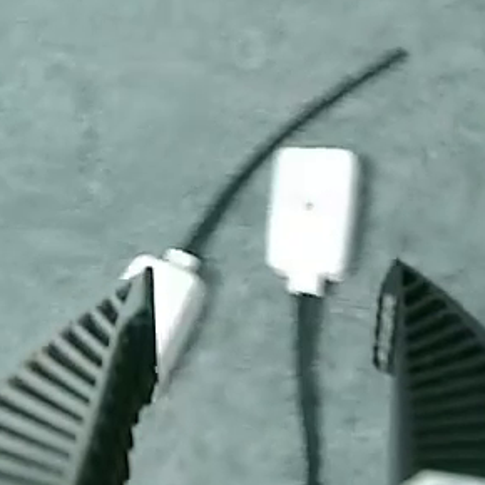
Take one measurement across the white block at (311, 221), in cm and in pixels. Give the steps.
Actual size ≈ 5.5 cm
Opposite edges: (307, 293), (316, 148)
Apparent size = sqrt((316 - 307)^2 + (293 - 148)^2) = 145 px
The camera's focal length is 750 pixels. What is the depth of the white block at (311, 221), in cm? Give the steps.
Distance = focal length * actual size / apparent size = 750 * 5.5 / 145 = 28.4 cm
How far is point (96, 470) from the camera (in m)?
0.09
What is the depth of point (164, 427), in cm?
28.1
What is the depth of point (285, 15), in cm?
34.8
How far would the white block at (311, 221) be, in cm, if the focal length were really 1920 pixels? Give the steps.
Distance = focal length * actual size / apparent size = 1920 * 5.5 / 145 = 72.8 cm
